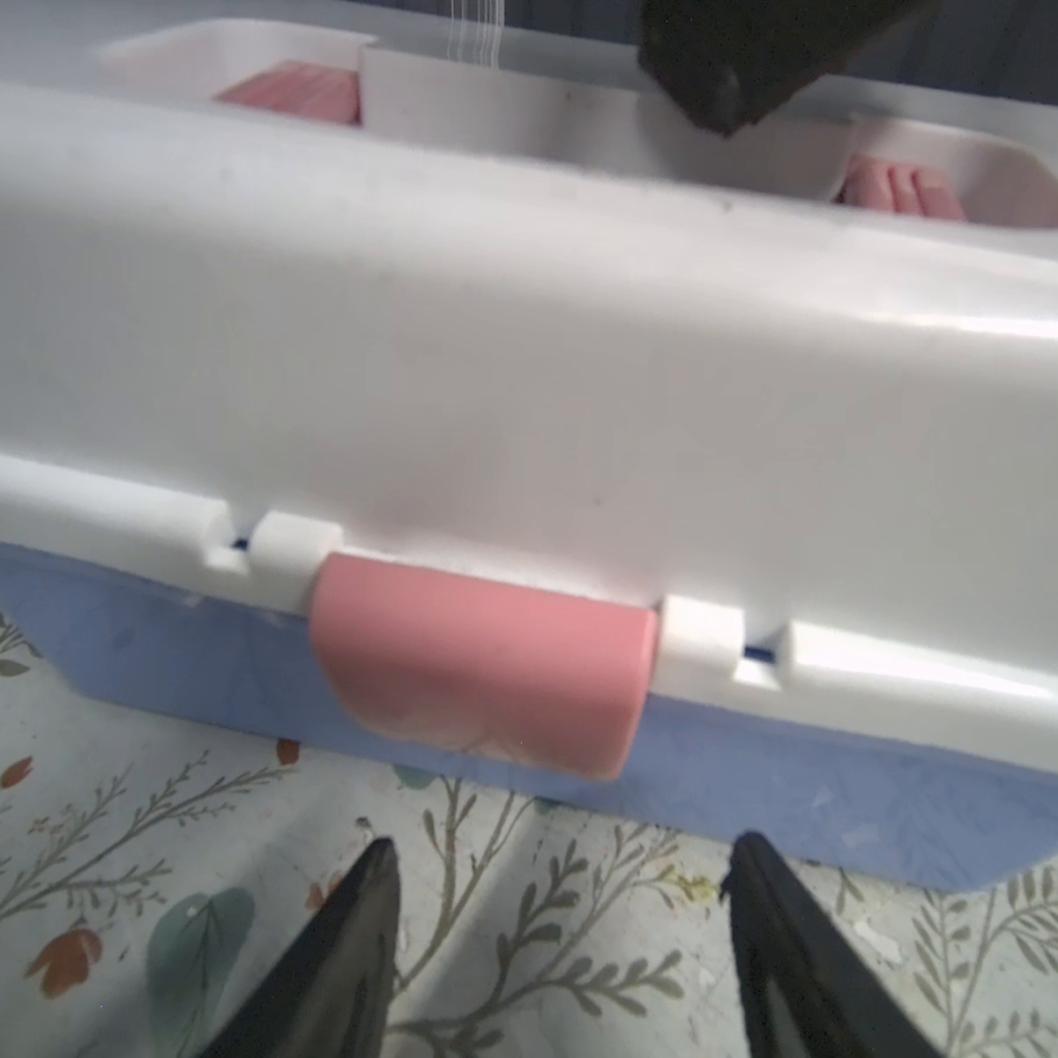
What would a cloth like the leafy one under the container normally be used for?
Covering and protecting a surface.
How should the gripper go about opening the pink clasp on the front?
Gently pull its lower edge outward.
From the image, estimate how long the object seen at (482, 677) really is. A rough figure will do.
~46mm.
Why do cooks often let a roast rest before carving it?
Resting helps the meat hold on to its juices when it's cut.
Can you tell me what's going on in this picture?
A close-up shows a white plastic lid or tray with a pink clasp on a bluish container, resting on a leaf-patterned cloth, with dark gripper fingers at the bottom edge.
